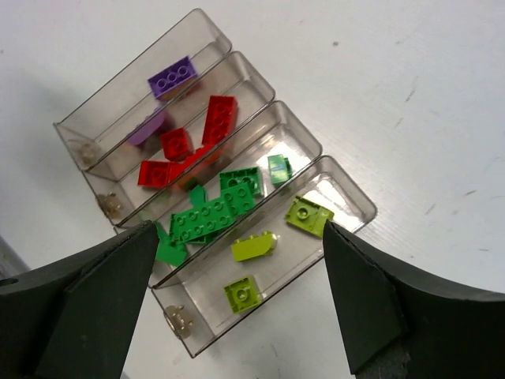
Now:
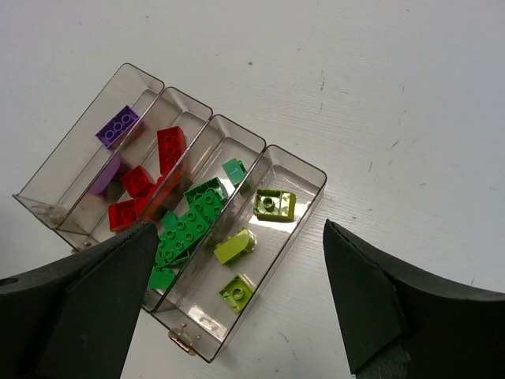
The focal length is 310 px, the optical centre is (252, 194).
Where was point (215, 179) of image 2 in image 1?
[256, 169]
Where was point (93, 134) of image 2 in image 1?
[145, 78]
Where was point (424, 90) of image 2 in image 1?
out of view
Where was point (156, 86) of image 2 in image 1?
[223, 43]
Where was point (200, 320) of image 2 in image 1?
[198, 303]
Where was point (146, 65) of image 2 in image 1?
[220, 12]
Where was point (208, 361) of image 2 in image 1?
[193, 356]
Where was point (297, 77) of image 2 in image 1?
[384, 77]
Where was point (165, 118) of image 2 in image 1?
[223, 81]
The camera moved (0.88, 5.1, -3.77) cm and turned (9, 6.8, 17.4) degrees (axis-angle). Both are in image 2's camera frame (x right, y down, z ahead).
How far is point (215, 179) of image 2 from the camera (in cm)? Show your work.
Match in image 1: (256, 169)
Lens distortion: small
Without the rotation = (256, 169) rotated by (-9, -6.8, -17.4) degrees = (219, 223)
Parallax in y = 223 − 179 = 44 px
Pixels from centre = 223 − 194 = 29 px
Depth = (focal length × move down − pixels from centre × move ahead) ÷ parallax = (310 × 5.1 − 29 × (-3.77)) ÷ 44 = (1581 − (-109.33)) ÷ 44 = 1690.33 ÷ 44 = 38.4 cm
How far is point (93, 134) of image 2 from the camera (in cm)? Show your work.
Match in image 1: (145, 78)
Lens distortion: small
Without the rotation = (145, 78) rotated by (-9, -6.8, -17.4) degrees = (84, 168)
Parallax in y = 168 − 134 = 34 px
Pixels from centre = 168 − 194 = -26 px
Depth = (focal length × move down − pixels from centre × move ahead) ÷ parallax = (310 × 5.1 − (-26) × (-3.77)) ÷ 34 = (1581 − 98.02) ÷ 34 = 1482.98 ÷ 34 = 43.6 cm
